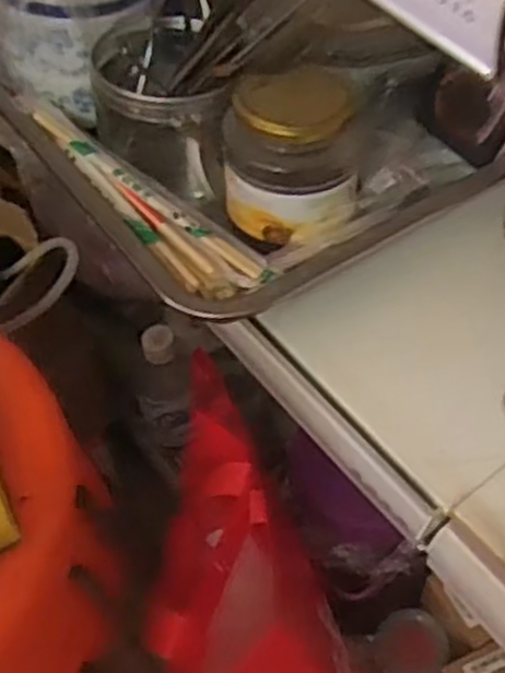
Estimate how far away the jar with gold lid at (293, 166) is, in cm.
50.6
